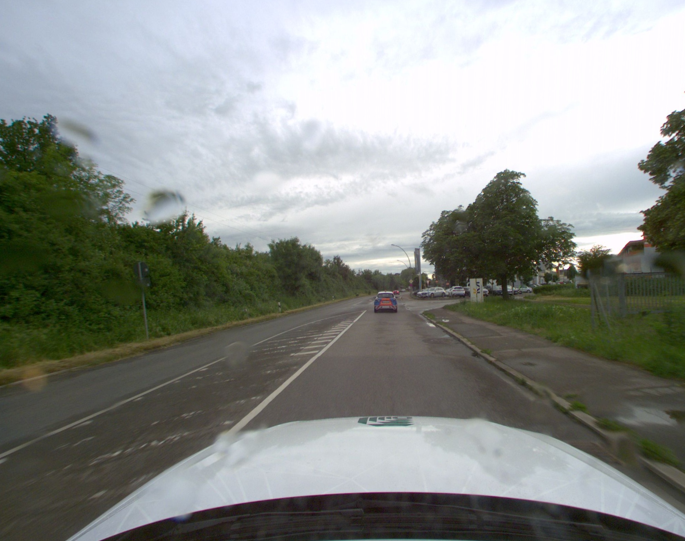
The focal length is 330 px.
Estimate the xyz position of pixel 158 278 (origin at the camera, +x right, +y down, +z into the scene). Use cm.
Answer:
(-998, 51, 1968)

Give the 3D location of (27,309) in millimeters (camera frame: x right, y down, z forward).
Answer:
(-10340, 1324, 12329)

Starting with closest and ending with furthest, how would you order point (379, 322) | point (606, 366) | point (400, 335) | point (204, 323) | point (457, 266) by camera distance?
point (606, 366)
point (400, 335)
point (379, 322)
point (204, 323)
point (457, 266)

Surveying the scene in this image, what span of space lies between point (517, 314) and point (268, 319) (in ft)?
52.5

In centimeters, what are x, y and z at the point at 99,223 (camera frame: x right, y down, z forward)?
(-1293, -244, 1983)

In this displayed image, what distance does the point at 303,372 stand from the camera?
6.40 meters

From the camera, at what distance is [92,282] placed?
599 inches

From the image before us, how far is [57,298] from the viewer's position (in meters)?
13.7

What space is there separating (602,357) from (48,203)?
82.1ft

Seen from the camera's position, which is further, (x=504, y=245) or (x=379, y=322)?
(x=504, y=245)

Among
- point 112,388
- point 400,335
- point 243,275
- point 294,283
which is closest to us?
point 112,388

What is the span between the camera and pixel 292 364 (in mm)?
7043

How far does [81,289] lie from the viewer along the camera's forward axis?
14928 mm

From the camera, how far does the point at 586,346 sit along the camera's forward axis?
6.63m

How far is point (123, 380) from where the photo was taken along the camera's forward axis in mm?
7074

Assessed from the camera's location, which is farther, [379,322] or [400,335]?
[379,322]

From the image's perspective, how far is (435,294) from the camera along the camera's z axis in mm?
49039

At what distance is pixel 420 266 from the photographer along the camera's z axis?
195 feet

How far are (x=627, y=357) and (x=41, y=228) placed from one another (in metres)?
21.3

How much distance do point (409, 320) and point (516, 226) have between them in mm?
11754

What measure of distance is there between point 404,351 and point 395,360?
121 cm

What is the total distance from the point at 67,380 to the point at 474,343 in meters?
9.35
